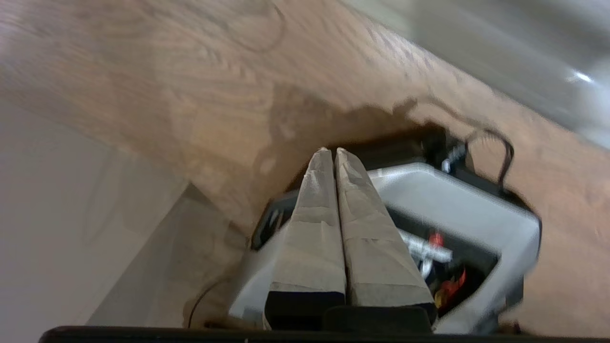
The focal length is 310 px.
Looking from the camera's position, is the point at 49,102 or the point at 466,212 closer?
the point at 466,212

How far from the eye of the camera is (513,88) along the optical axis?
0.644m

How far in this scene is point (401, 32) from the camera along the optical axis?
61.4cm

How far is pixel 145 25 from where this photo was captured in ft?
2.273

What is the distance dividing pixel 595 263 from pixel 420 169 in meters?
0.776

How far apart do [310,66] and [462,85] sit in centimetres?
32.9

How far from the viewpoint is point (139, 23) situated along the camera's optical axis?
69.3cm

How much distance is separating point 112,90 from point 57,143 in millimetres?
228

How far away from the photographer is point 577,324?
3.315ft

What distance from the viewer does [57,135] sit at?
0.855 meters

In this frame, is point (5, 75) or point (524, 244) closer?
point (524, 244)

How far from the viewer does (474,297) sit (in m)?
0.640

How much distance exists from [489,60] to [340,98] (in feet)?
1.022

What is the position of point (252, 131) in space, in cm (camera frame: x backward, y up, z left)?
(-79.9, 11.5, 13.8)

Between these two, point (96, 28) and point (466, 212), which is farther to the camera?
point (96, 28)

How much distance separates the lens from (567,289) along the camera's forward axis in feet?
3.060

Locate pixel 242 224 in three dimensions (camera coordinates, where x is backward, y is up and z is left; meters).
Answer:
(-0.989, -0.154, 0.203)

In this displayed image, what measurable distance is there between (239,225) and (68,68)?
62.4 centimetres

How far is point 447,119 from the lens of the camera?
0.703 meters

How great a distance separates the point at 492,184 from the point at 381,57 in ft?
1.089

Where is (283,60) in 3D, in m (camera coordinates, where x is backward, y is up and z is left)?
(-0.682, 0.255, 0.049)
